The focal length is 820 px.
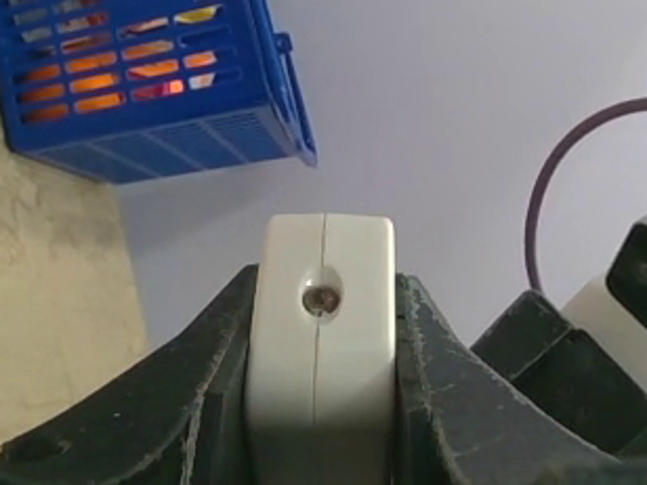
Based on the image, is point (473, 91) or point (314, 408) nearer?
point (314, 408)

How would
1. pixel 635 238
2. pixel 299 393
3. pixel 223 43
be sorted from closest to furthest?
1. pixel 299 393
2. pixel 635 238
3. pixel 223 43

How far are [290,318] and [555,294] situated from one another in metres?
0.76

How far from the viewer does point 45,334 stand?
1.972ft

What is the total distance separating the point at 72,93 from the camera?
1.967ft

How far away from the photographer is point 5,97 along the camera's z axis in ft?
1.99

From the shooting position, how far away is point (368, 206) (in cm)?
85.9

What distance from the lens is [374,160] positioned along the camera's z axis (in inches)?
33.95

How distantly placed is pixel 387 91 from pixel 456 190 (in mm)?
130

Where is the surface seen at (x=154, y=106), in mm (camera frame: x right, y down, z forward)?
(-121, -99, 590)

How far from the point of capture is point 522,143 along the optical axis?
0.85m

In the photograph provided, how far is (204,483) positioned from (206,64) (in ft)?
1.72

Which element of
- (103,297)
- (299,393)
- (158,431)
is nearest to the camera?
(158,431)

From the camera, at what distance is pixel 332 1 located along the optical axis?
0.88 m

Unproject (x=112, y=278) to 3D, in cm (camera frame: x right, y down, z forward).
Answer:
(-19.3, 3.1, 77.2)

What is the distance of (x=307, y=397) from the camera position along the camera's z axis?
0.361 ft

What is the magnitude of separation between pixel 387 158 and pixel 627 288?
578mm

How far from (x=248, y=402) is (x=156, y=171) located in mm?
681

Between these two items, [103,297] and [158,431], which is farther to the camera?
[103,297]

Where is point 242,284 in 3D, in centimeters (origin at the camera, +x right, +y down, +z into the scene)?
(-1.3, 0.6, 13.2)

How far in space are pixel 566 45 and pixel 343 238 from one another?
0.80 meters

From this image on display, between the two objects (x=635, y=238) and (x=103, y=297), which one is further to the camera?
(x=103, y=297)

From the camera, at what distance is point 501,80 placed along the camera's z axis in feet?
2.80
